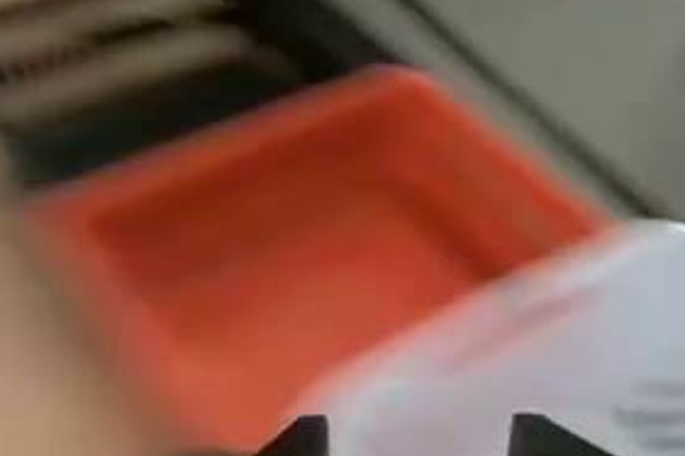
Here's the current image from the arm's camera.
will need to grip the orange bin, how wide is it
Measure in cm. About 9.3cm, judging by the image.
